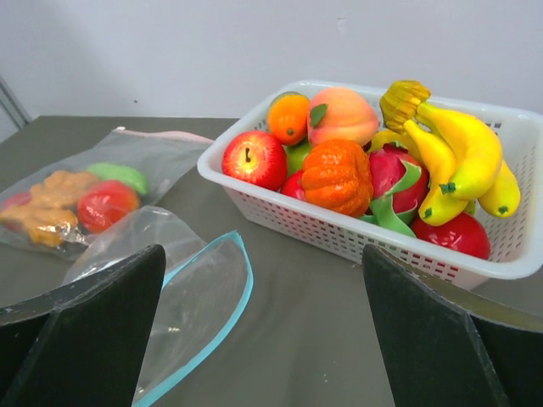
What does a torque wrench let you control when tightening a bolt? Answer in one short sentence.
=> It lets you control how much turning force is applied to the bolt.
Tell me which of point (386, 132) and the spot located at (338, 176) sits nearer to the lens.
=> The spot located at (338, 176).
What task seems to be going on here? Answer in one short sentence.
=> The gripper seems to be packing toy fruit and vegetables into clear zip bags.
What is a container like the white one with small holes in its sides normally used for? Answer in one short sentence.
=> It is normally used for holding and carrying loose items.
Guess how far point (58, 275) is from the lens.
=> Approximately 0.428 meters.
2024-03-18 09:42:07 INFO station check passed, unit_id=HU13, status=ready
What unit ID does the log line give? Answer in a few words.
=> The unit ID is HU13.
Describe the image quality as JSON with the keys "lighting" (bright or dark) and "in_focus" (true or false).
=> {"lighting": "bright", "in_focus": true}
